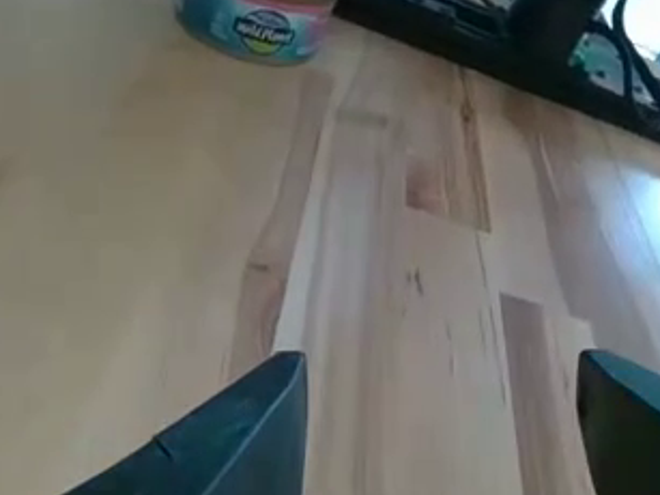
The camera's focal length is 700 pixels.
Looking at the spot at pixel (239, 50) and the spot at pixel (443, 18), the one further back is the spot at pixel (443, 18).
The depth gap between the spot at pixel (153, 366) and the farther spot at pixel (521, 317) is 2.9 inches.
Between the blue-green label seen at (259, 3) and the spot at pixel (506, 82), the nearer to the camera turns out to be the blue-green label seen at (259, 3).
Given the spot at pixel (572, 433) and the spot at pixel (491, 132), the farther one from the lens is the spot at pixel (491, 132).
The distance separating the blue-green label seen at (259, 3) and the spot at pixel (491, 132) is roughly 5.9 inches.
A straight line from the spot at pixel (153, 366) to the spot at pixel (572, 433) would be 5.8 inches long.
